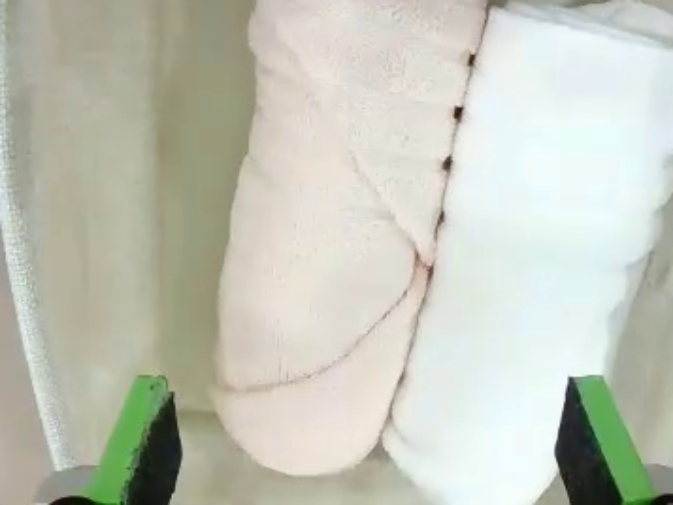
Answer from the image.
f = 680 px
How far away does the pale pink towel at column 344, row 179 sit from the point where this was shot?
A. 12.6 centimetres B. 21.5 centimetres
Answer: B
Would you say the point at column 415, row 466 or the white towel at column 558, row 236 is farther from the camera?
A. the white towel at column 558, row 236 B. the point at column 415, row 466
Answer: B
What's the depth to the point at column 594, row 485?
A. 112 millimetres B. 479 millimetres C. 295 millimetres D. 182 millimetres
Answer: A
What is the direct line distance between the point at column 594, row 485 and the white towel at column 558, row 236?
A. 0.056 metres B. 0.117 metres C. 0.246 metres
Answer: B
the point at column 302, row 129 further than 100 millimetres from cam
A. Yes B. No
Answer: A
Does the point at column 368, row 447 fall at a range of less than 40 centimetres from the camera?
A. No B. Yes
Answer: B
